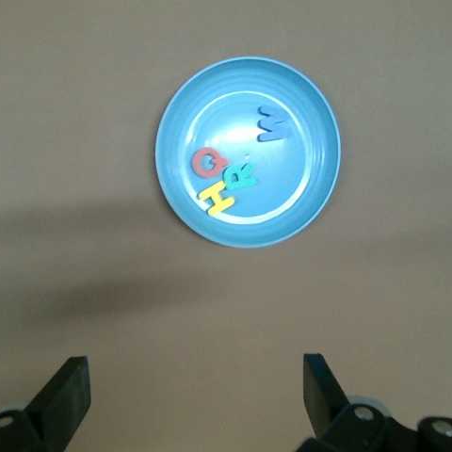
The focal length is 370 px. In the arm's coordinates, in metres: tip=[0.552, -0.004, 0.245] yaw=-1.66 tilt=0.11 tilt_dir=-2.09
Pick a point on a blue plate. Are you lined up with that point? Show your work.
Blue plate: pixel (250, 143)
Spot straight below the gripper: (186, 244)
Offset right in the picture ≈ 0.071 m
Offset up in the picture ≈ 0.111 m
Picture right, in the arm's axes = (cos(yaw), sin(yaw)) = (cos(-1.66), sin(-1.66)) = (-0.089, -0.996)
Picture up, in the arm's axes = (-sin(yaw), cos(yaw)) = (0.996, -0.089)
Move = offset right × picture right + offset up × picture up = 0.071 × (-0.089, -0.996) + 0.111 × (0.996, -0.089) = (0.104, -0.081) m
New position = tip + move = (0.552, -0.004) + (0.104, -0.081) = (0.656, -0.085) m
Distance to move = √(0.104² + (-0.081)²) = 0.132 m
Lined up (within 0.02 m)? 0.132 ≥ 0.02, so no
